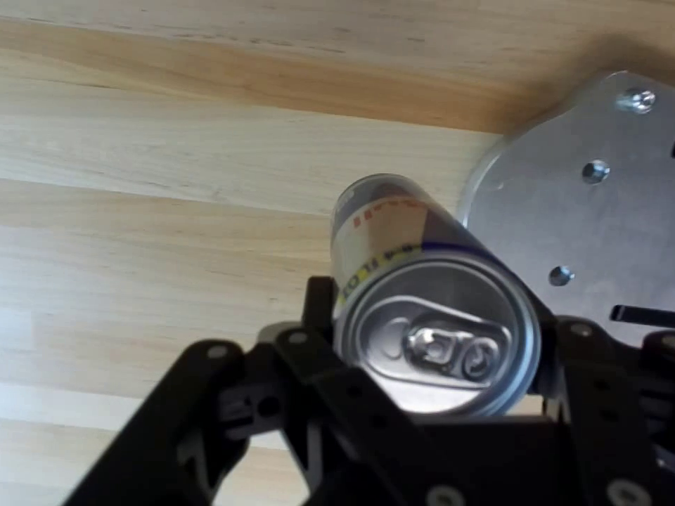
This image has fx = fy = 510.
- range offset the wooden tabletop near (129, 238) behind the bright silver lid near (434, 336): 22 cm.
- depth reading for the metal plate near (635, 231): 34 cm.
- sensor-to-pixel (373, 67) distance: 32 cm.
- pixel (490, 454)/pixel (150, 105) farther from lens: Pixel (150, 105).
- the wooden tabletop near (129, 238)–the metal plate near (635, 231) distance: 34 cm.
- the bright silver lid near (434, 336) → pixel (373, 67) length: 23 cm.
